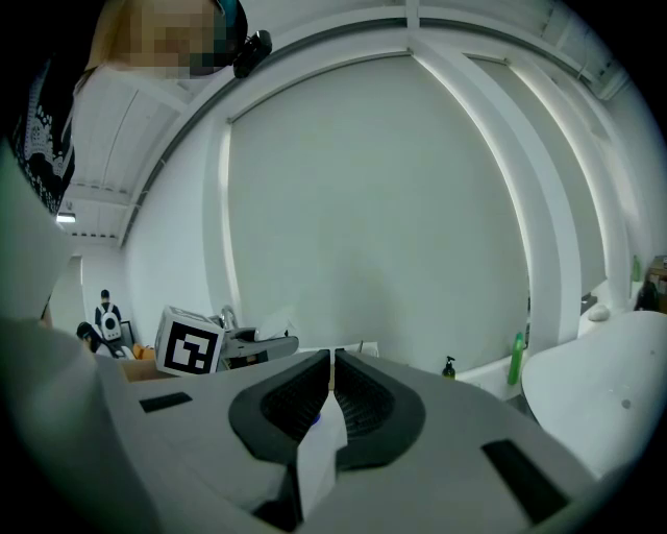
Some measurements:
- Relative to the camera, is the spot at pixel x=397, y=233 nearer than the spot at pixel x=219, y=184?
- yes
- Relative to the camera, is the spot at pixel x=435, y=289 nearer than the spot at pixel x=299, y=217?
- yes
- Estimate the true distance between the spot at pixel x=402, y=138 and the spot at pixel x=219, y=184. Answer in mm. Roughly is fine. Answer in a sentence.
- A straight line from the spot at pixel x=402, y=138 to the spot at pixel x=219, y=184 would be 1104 millimeters long.
